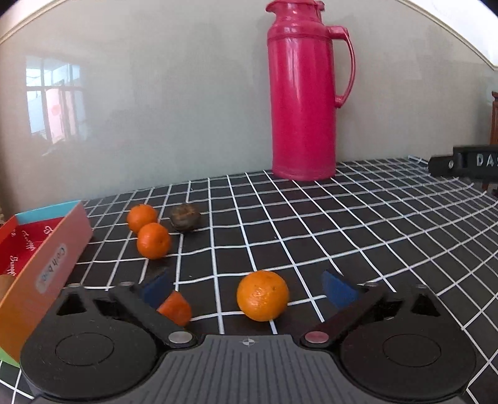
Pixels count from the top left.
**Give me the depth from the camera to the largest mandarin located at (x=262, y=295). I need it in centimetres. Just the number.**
15.6

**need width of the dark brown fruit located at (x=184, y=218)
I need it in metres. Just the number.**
0.040

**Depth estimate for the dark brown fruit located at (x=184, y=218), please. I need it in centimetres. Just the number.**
28.6

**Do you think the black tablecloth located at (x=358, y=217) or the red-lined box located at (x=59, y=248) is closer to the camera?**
red-lined box

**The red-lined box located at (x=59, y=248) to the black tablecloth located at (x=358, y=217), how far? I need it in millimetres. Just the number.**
386

